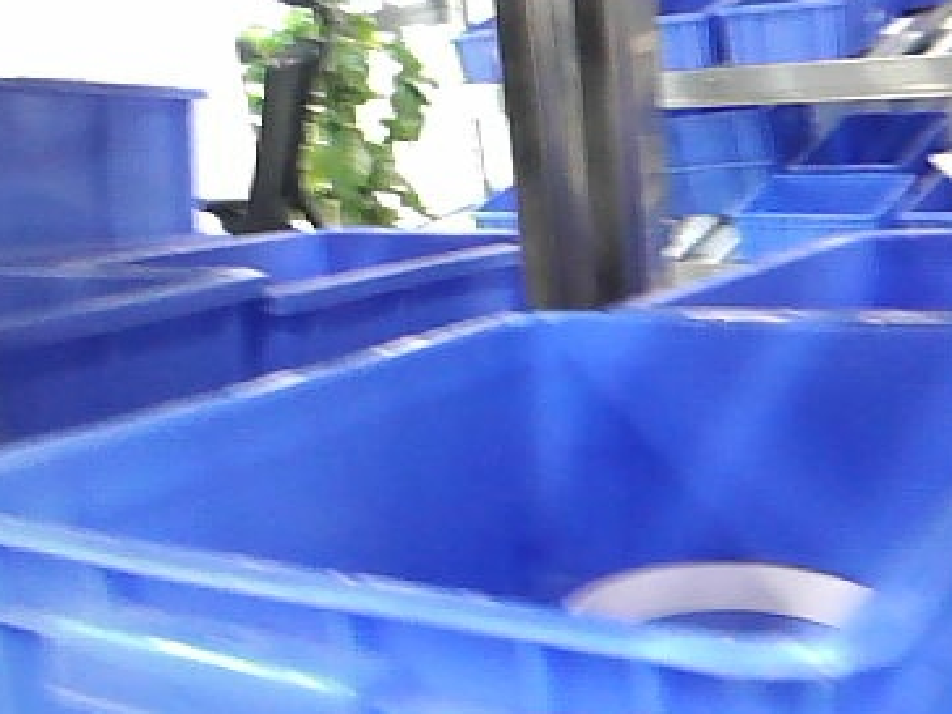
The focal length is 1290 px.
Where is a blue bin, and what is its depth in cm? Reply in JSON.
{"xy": [40, 160], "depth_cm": 119.6}
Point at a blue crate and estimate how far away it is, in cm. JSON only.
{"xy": [160, 592], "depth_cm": 34.3}
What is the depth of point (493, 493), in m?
0.712
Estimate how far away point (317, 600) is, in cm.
30.5
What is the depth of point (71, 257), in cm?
124.4
